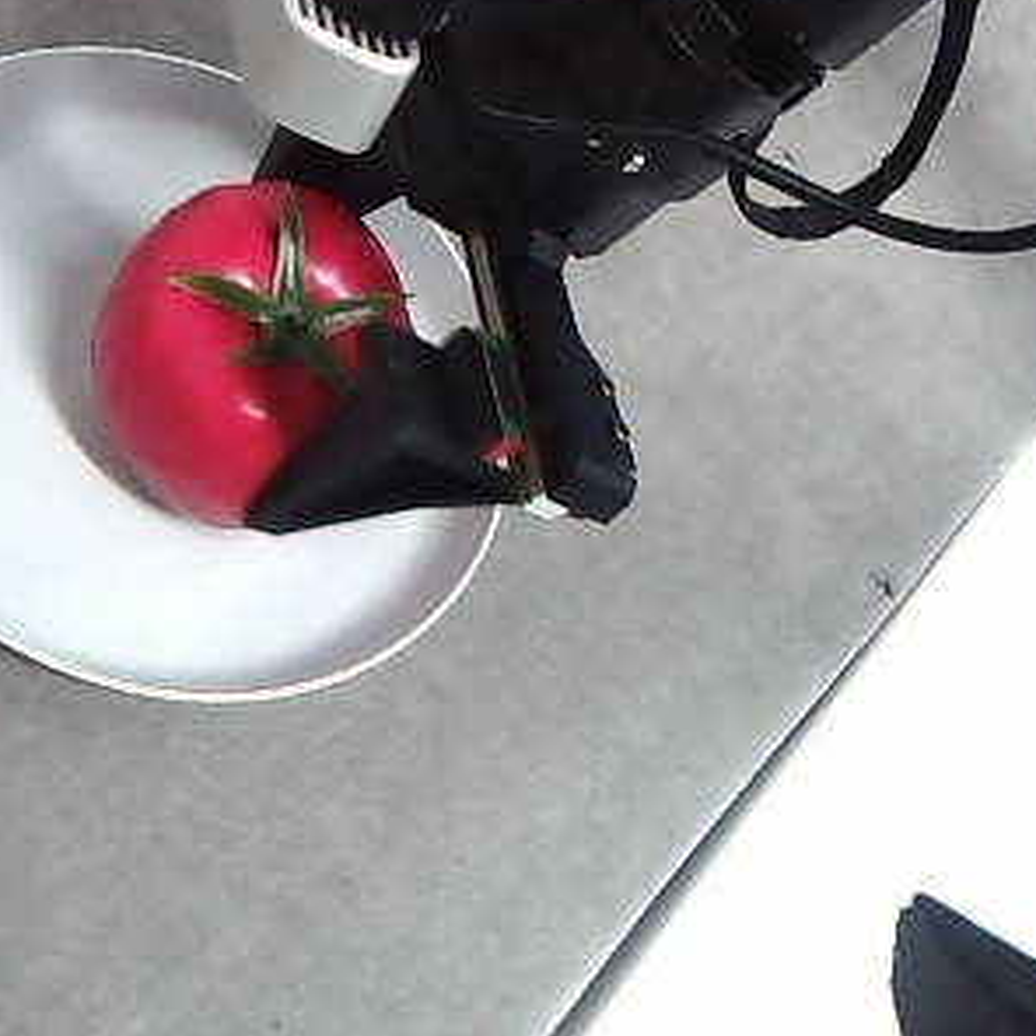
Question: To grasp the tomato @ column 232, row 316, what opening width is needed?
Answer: Best guess: 7.9 cm.

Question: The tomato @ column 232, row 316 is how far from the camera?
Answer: Around 35.8 cm.

